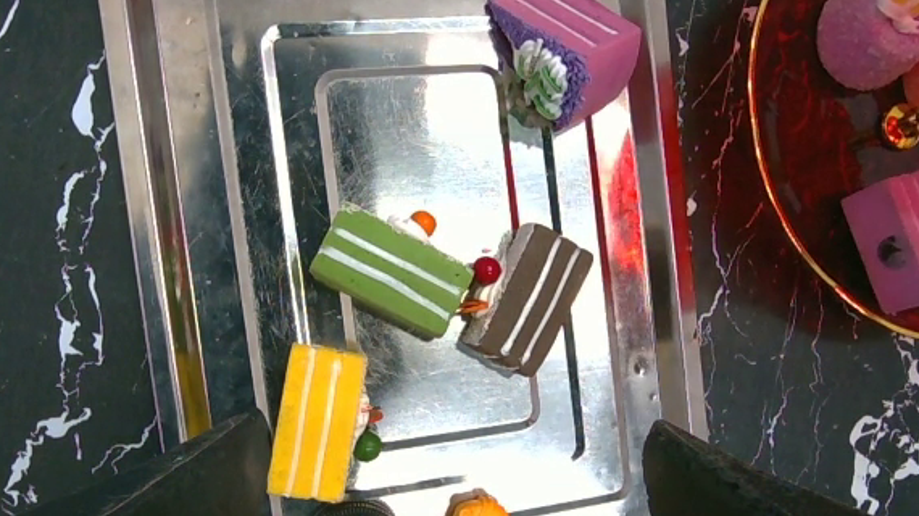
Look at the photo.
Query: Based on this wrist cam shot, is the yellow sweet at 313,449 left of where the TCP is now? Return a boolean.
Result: True
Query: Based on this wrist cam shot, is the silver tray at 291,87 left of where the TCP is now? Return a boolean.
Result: True
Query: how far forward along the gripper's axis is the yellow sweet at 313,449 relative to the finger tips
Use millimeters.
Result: 57 mm
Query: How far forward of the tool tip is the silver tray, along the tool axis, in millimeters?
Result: 194 mm
